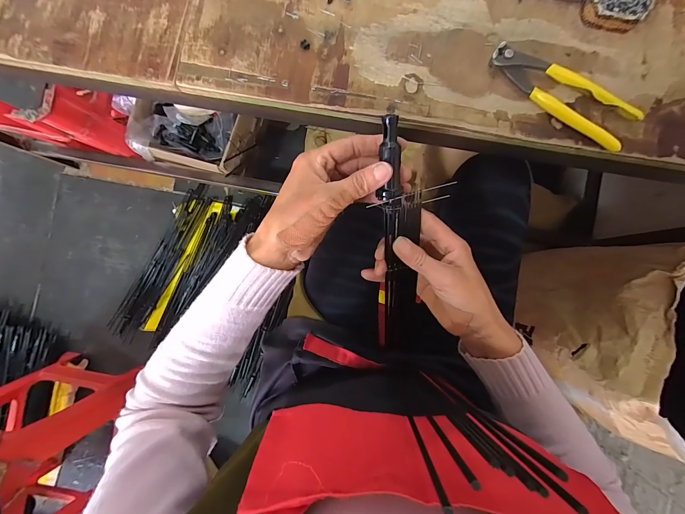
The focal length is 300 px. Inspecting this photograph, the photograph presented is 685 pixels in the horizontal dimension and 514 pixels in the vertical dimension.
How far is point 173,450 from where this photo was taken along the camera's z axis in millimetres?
264

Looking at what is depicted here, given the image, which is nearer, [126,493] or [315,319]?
[126,493]

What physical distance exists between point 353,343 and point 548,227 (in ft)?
2.801

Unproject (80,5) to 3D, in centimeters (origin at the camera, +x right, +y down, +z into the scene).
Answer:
(-31.7, -30.5, 36.5)

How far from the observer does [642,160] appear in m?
0.327

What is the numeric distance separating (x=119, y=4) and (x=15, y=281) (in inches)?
49.14

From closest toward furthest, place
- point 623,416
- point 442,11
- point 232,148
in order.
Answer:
1. point 442,11
2. point 623,416
3. point 232,148

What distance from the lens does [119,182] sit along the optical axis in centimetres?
109.9

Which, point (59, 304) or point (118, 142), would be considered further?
point (59, 304)

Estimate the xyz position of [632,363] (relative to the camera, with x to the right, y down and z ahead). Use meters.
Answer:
(0.420, 0.154, 0.436)

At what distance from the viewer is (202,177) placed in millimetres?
923

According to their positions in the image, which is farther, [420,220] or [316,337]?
[316,337]

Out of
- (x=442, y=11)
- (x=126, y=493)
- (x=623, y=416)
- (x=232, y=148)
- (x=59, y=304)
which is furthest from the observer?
(x=59, y=304)

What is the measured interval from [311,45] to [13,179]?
141.2 centimetres

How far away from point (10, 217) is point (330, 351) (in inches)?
56.49

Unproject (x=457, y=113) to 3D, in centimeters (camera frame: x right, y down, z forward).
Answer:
(13.0, -16.2, 34.0)

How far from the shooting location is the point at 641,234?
714 millimetres

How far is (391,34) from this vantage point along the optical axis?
34.8 cm

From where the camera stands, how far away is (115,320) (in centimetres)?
108.5

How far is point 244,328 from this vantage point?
0.306 m

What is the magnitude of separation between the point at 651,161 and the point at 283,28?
0.436m

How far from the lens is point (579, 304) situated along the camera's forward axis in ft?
1.808

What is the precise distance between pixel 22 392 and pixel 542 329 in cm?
148.3
